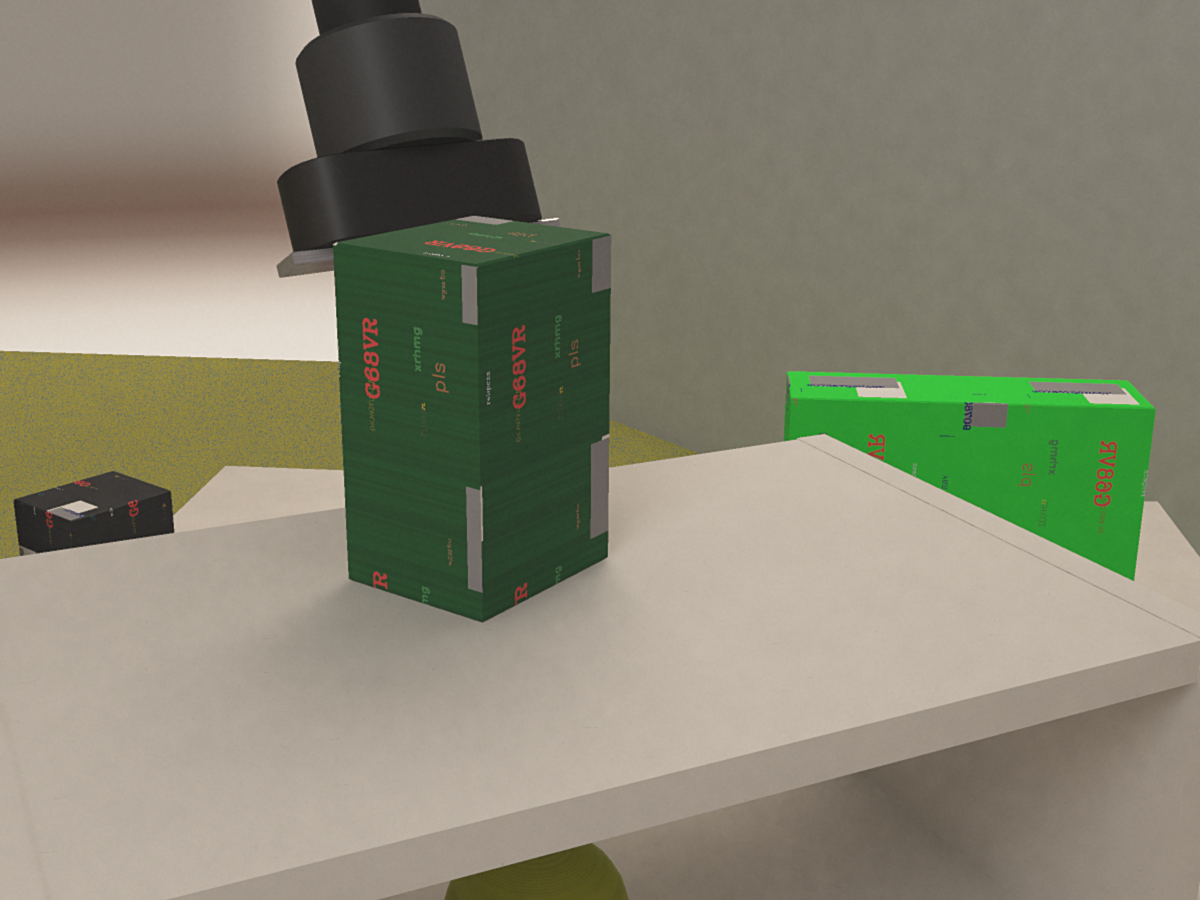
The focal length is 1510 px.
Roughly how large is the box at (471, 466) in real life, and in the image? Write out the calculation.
Actual size ≈ 14.8 cm
Opposite edges: (471, 216), (471, 618)
Size in pixels = 618 - 216 = 402 px
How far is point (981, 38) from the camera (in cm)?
358.8
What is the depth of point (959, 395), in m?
0.825
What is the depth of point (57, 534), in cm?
91.2
